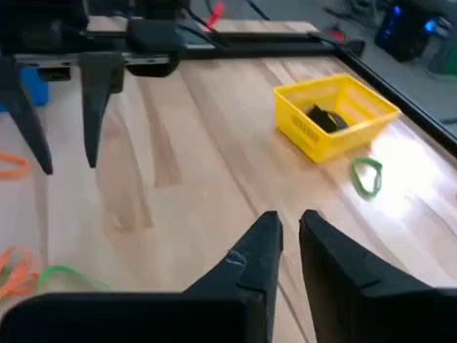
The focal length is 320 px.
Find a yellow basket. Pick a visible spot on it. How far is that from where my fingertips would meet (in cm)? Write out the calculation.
Where the fingertips would meet: at (296, 227), depth ≈ 10.9 cm
Yellow basket: at (340, 95), depth ≈ 50.5 cm
Forward = object depth - fingertip depth = 50.5 - 10.9 = 39.6 cm
Right of the fingertips ≈ 10.8 cm
Down from the fingertips ≈ -14.2 cm
Distance = √(forward² + right² + down²) = √(39.6² + 10.8² + (-14.2)²) = 43.4 cm
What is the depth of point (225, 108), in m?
0.467
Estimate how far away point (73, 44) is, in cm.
22.1
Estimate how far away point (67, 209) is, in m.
0.299
